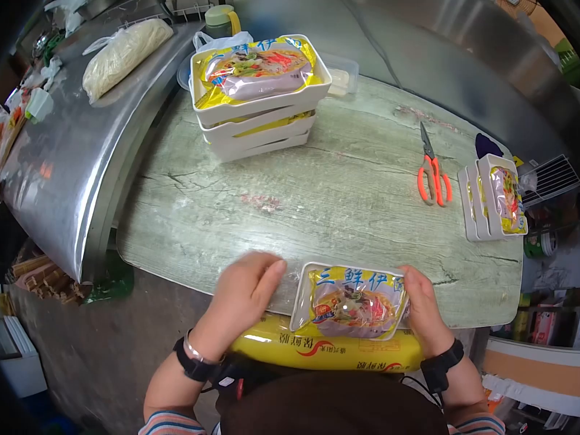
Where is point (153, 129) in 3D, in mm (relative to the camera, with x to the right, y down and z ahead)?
(-302, -189, 393)

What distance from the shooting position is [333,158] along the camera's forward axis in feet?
1.291

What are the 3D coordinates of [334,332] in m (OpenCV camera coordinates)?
(0.059, 0.162, 0.279)

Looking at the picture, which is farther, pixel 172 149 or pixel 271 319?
pixel 172 149

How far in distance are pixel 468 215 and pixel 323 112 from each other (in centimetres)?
38.0

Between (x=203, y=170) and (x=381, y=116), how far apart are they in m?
0.384

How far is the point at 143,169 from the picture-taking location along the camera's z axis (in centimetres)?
37.3

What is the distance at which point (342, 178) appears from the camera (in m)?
0.385

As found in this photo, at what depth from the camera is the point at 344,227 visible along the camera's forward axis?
36.6 cm

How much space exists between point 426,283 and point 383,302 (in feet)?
0.250

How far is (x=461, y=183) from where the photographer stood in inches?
15.17

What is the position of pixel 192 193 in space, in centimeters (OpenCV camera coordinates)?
(-17.5, -4.3, 37.3)

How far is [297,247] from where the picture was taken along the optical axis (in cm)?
35.6

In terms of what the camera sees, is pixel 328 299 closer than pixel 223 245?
Yes

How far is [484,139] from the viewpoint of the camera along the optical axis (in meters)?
0.415

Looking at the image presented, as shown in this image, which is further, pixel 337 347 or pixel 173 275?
pixel 173 275

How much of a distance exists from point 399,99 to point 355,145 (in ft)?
0.676

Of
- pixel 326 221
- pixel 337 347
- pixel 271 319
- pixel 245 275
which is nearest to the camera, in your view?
pixel 245 275

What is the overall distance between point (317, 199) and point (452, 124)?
44.4 cm

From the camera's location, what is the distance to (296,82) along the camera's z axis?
0.743 feet

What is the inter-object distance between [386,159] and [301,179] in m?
0.176

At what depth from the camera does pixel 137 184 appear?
36.8 cm

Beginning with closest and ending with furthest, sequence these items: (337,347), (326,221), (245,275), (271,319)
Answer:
(245,275) < (337,347) < (271,319) < (326,221)
